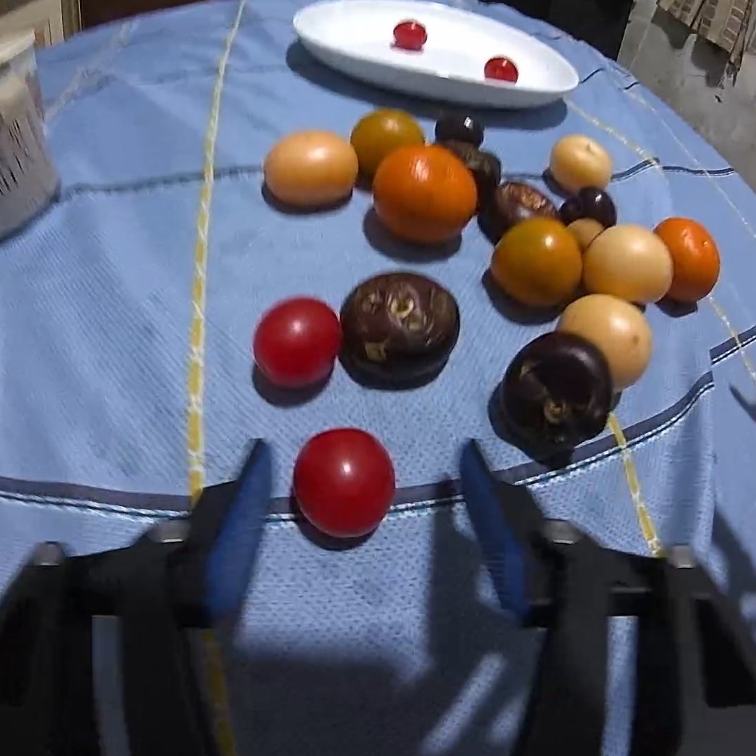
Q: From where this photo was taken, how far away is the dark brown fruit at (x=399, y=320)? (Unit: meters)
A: Maybe 0.143 meters.
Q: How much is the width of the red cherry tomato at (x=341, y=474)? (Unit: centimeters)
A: Looks like 2.9 centimeters.
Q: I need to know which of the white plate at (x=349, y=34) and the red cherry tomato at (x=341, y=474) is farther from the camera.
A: That's the white plate.
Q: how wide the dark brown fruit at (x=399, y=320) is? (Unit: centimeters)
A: Roughly 4.1 centimeters.
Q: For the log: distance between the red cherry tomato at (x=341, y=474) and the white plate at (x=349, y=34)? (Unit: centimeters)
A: Close to 40.1 centimeters.
